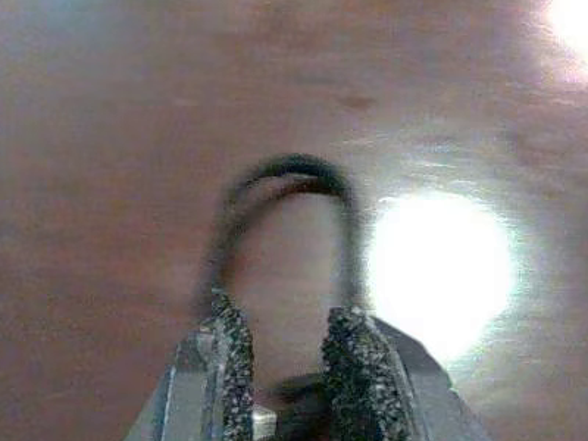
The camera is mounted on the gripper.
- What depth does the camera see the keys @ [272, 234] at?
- approx. 14 cm
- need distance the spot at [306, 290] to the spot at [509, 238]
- approx. 4 cm
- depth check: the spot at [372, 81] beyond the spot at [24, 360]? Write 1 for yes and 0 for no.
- 1
